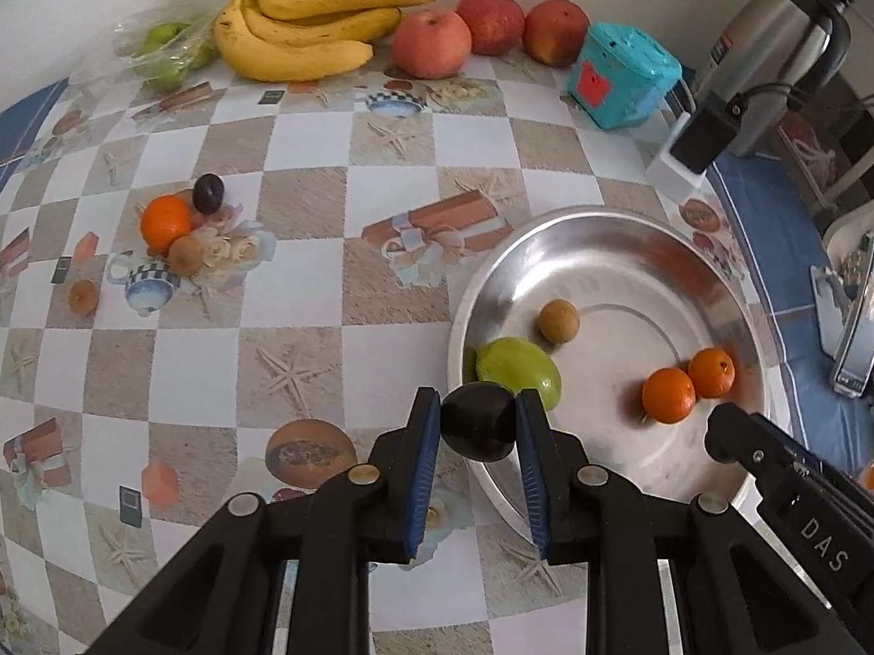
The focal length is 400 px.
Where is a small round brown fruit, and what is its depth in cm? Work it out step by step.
Pixel: (557, 318)
Endpoints: (544, 306), (574, 337)
Size in pixels = √((574 − 544)² + (337 − 306)²) = 43 px
Physical size ≈ 2.7 cm
Depth = focal length × physical size / size in pixels = 400 × 2.7 / 43 = 25.1 cm
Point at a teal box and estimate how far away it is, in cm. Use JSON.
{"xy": [622, 71], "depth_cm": 29.3}
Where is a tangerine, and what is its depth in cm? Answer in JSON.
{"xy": [669, 394], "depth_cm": 22.1}
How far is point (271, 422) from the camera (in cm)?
20.1
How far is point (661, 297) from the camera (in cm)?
28.2
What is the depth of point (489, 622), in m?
0.173
